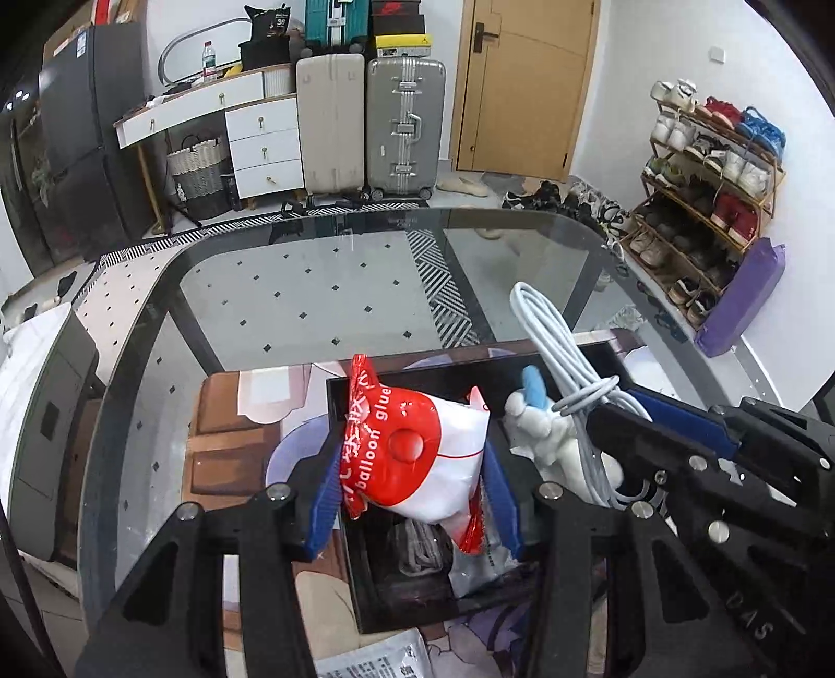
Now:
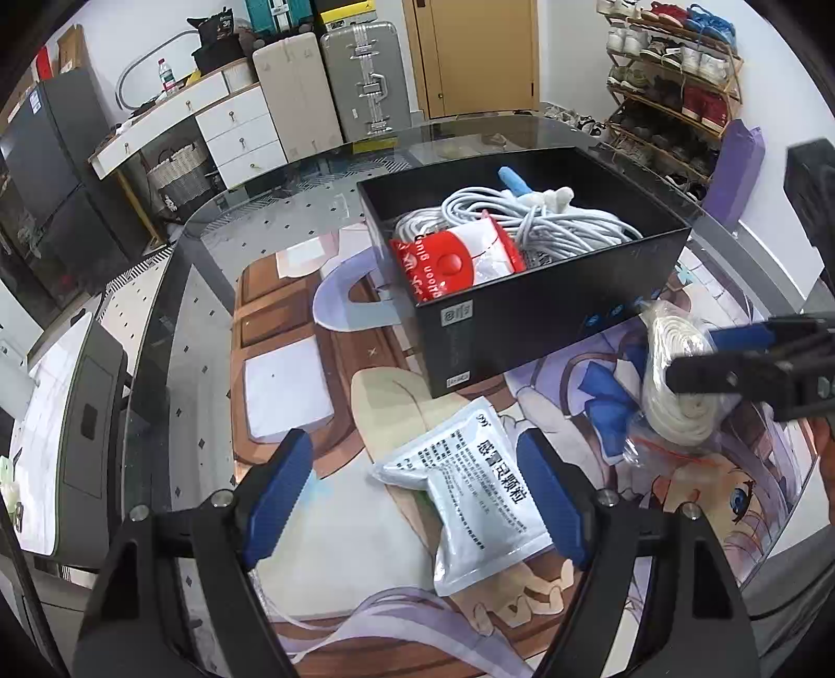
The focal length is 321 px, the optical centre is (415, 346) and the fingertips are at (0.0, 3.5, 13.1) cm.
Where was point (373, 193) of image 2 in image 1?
[339, 388]
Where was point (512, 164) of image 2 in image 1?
[540, 362]
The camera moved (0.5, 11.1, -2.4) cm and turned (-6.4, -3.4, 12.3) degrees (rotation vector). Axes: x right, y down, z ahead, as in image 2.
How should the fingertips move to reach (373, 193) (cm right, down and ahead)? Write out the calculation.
In image 1: (339, 388)
Lens distortion: too large to triangulate
Depth by eye ≈ 18.6 cm
Right of the camera ≈ -2.7 cm
Down from the camera ≈ -9.8 cm
From the fingertips = (right, down, depth) - fingertips = (-2.7, -9.8, 18.6) - (0.0, 3.5, 13.1) = (-2.7, -13.3, 5.5) cm
Between the fingers? no
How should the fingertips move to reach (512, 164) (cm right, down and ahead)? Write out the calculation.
In image 1: (540, 362)
Lens distortion: too large to triangulate
Depth by eye ≈ 19.8 cm
Right of the camera ≈ 7.1 cm
Down from the camera ≈ -13.2 cm
From the fingertips = (right, down, depth) - fingertips = (7.1, -13.2, 19.8) - (0.0, 3.5, 13.1) = (7.1, -16.7, 6.7) cm
Between the fingers? no
